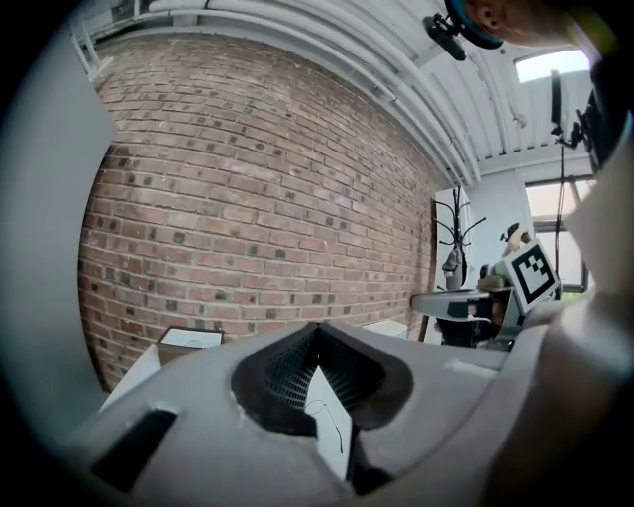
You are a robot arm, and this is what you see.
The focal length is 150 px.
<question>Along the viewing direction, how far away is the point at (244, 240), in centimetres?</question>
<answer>50.0</answer>
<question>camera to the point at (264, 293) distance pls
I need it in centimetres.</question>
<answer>53.1</answer>
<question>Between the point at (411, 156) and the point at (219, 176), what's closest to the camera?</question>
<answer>point at (219, 176)</answer>
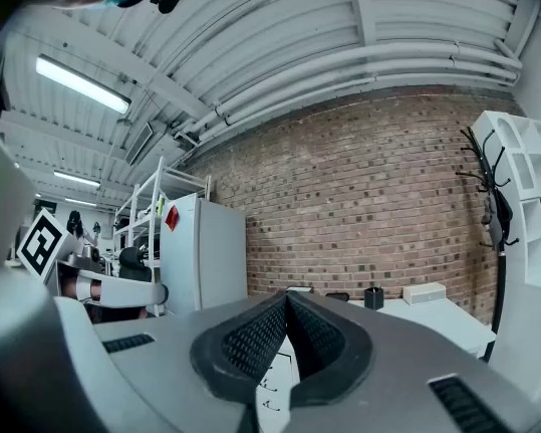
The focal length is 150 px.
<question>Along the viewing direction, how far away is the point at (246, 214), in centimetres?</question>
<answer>149.0</answer>
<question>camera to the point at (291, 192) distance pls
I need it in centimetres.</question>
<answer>128.4</answer>
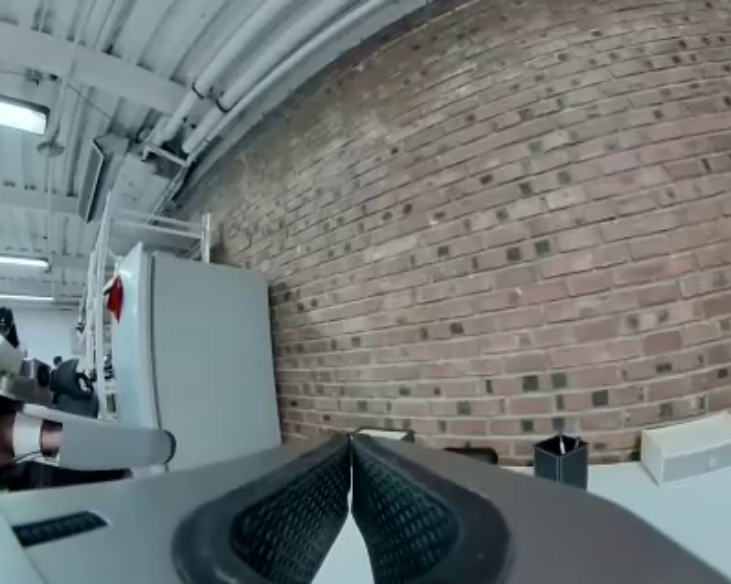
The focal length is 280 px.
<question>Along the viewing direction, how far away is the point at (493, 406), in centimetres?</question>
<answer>71.5</answer>
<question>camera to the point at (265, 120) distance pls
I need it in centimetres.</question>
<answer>146.6</answer>
